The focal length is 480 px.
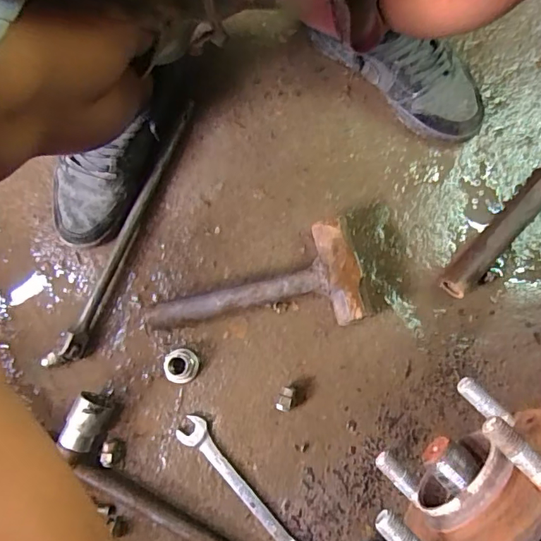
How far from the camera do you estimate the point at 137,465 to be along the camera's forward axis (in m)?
0.56

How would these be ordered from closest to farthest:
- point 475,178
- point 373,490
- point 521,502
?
point 521,502
point 373,490
point 475,178

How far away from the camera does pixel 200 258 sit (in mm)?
608

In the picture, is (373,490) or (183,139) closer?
(373,490)

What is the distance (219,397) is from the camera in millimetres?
574

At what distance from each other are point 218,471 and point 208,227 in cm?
29.4

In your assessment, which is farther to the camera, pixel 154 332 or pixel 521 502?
pixel 154 332

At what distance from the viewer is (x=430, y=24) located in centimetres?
35.4

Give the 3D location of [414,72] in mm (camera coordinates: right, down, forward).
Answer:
(172, -237, 575)

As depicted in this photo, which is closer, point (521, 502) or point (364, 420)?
point (521, 502)

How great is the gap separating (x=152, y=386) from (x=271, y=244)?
22.6 cm

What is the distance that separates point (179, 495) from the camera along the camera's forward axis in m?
0.56

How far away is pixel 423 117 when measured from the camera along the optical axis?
1.977 feet

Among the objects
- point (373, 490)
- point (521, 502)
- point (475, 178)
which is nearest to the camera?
point (521, 502)

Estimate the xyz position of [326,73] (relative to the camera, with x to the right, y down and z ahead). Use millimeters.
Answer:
(76, -268, 654)

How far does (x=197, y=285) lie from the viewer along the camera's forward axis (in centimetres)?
60.2

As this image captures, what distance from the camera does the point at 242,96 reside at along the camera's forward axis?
0.65m

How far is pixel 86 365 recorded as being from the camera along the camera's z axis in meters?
0.58

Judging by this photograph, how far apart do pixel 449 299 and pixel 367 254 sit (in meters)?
0.11

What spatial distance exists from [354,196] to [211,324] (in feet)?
0.80

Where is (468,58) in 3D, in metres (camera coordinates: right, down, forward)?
(0.267, -0.286, 0.649)

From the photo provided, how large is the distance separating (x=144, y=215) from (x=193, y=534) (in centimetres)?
38.1

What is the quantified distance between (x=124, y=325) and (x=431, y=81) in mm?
481
